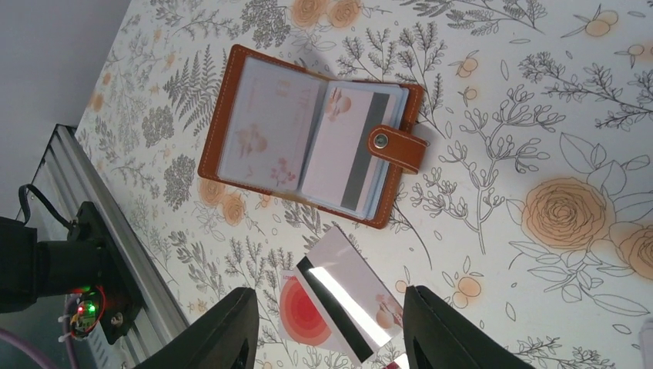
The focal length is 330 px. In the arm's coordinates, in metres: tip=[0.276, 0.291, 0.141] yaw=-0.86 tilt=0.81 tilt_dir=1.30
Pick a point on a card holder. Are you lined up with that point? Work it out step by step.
Card holder: at (395, 146)
Spot straight below the gripper: (444, 277)
Gap right in the image ~ -0.020 m
Gap up in the image ~ 0.083 m
Image right, in the arm's axes = (cos(yaw), sin(yaw)) = (cos(-0.86), sin(-0.86)) = (0.652, -0.758)
Image up, in the arm's axes = (-sin(yaw), cos(yaw)) = (0.758, 0.652)
Move = gap right * image right + gap up * image up = -0.020 * (0.652, -0.758) + 0.083 * (0.758, 0.652) = (0.050, 0.069) m
New position = tip + move = (0.276, 0.291) + (0.050, 0.069) = (0.326, 0.360) m
Length of the move = sqrt(0.050**2 + 0.069**2) = 0.085 m
Lined up (within 0.02 m)? 0.085 >= 0.02, so no
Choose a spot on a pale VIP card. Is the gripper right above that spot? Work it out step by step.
Pale VIP card: at (262, 161)
Spot straight below the gripper: (444, 277)
Gap right in the image ~ -0.118 m
Gap up in the image ~ 0.085 m
Image right, in the arm's axes = (cos(yaw), sin(yaw)) = (cos(-0.86), sin(-0.86)) = (0.652, -0.758)
Image up, in the arm's axes = (-sin(yaw), cos(yaw)) = (0.758, 0.652)
Move = gap right * image right + gap up * image up = -0.118 * (0.652, -0.758) + 0.085 * (0.758, 0.652) = (-0.013, 0.145) m
New position = tip + move = (0.276, 0.291) + (-0.013, 0.145) = (0.263, 0.436) m
Length of the move = sqrt((-0.013)**2 + 0.145**2) = 0.146 m
Lined up (within 0.02 m)? 0.146 >= 0.02, so no
